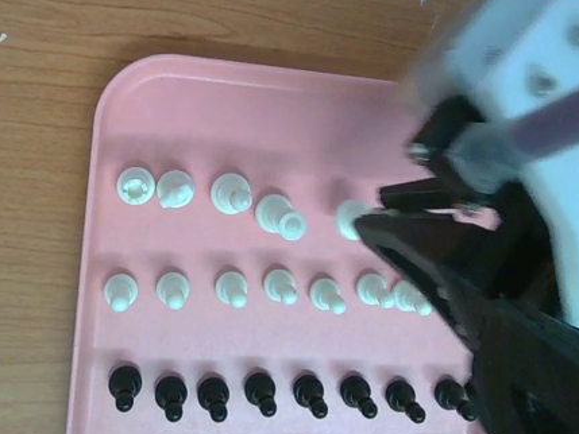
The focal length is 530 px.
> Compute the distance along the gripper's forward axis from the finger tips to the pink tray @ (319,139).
~17.2 cm
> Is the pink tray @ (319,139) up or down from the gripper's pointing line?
down
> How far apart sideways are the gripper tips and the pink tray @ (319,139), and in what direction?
right 4.3 cm
